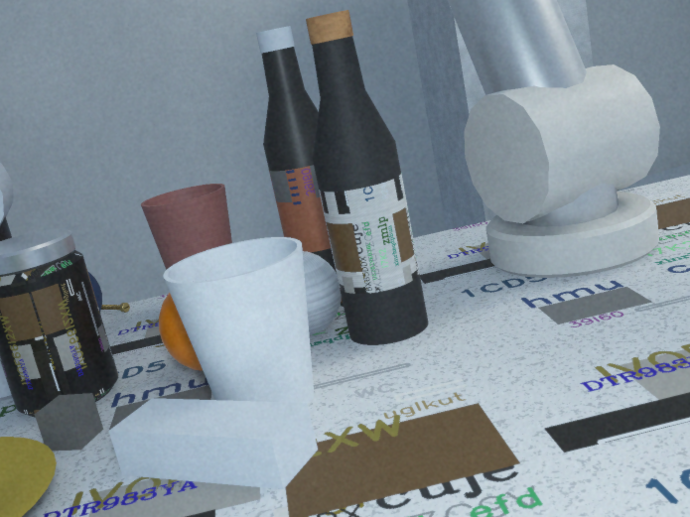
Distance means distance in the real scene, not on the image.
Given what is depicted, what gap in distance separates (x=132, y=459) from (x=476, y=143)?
383 millimetres

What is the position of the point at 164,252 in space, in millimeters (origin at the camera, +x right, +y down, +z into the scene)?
(-160, -5, 730)

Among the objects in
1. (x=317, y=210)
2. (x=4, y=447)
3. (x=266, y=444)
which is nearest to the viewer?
(x=266, y=444)

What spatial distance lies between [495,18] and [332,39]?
0.18 m

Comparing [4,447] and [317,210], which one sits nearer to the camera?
[4,447]

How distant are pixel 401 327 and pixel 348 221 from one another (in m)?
0.09

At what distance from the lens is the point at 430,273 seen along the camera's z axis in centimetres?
73.2

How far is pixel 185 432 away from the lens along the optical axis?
0.45 meters

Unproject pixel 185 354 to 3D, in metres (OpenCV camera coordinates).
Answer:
(-0.113, 0.068, 0.581)

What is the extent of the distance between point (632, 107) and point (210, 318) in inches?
15.09

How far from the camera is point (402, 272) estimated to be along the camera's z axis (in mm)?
583

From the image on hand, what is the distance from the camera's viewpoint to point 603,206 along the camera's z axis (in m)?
0.67

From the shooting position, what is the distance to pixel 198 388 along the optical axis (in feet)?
1.91

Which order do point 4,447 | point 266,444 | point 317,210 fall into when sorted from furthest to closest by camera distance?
point 317,210, point 4,447, point 266,444

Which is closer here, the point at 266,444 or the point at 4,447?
the point at 266,444

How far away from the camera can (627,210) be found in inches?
26.40

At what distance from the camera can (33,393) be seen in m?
0.57

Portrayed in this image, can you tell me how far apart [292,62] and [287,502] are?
0.41 metres

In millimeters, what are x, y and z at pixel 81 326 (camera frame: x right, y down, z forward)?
(-185, 48, 579)

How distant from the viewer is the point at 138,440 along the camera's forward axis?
18.19 inches

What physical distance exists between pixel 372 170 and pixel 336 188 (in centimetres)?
2.8

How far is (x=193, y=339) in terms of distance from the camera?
1.642 feet
